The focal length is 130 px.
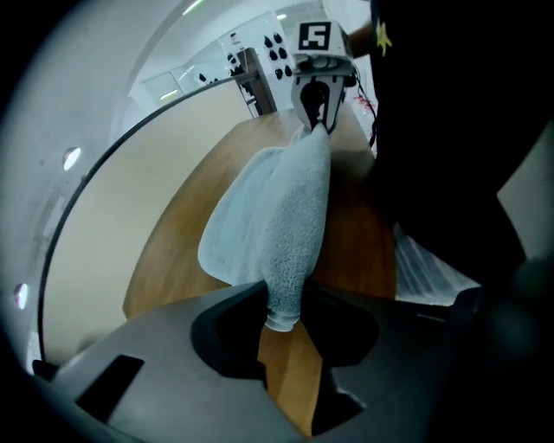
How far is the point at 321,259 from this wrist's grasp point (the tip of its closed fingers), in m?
0.06

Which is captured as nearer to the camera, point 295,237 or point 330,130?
point 295,237

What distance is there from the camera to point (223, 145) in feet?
1.58

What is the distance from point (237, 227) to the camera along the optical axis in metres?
0.19

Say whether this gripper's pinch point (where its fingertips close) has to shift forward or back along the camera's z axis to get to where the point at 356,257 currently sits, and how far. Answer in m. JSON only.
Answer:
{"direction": "forward", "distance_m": 0.031}

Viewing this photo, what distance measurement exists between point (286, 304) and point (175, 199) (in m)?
0.47

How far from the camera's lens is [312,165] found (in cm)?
14.0

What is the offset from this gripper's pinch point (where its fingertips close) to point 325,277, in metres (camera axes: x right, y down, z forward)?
(0.046, 0.014, 0.031)

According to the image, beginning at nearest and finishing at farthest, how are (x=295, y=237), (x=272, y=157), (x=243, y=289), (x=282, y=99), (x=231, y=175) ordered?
(x=243, y=289) → (x=295, y=237) → (x=272, y=157) → (x=231, y=175) → (x=282, y=99)

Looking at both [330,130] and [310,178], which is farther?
[330,130]

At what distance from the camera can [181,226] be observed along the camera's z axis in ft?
0.92

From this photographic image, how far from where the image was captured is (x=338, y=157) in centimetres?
23.9

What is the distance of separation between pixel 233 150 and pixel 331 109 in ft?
1.18

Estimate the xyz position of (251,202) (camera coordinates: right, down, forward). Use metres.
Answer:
(-0.045, -0.028, 0.204)

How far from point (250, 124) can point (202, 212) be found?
1.763 ft

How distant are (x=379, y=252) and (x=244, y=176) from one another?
0.25m

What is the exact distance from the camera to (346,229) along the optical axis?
16.2cm

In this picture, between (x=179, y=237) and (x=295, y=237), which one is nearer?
(x=295, y=237)

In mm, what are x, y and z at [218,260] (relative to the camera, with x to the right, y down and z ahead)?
(-89, 58, 174)

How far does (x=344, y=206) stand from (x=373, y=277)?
0.10 metres

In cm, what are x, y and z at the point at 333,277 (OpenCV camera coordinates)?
(6.3, 6.6, 13.8)

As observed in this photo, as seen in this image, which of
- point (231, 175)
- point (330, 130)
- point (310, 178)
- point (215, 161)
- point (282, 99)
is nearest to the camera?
point (310, 178)

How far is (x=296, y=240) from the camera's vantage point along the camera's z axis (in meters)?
0.11

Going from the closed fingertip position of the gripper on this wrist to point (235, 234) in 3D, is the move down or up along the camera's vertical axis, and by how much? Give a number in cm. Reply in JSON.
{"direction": "up", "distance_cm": 3.2}

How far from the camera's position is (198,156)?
1.516ft

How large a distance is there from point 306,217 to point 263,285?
2.68 inches

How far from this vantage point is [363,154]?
22.2 cm
